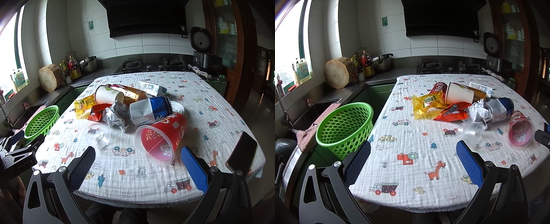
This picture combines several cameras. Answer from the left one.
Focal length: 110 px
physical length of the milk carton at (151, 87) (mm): 124
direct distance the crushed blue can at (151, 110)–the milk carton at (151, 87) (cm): 15.1
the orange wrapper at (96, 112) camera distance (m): 0.294
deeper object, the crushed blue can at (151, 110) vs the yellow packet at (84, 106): yellow packet
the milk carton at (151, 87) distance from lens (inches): 15.1
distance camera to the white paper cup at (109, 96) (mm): 314
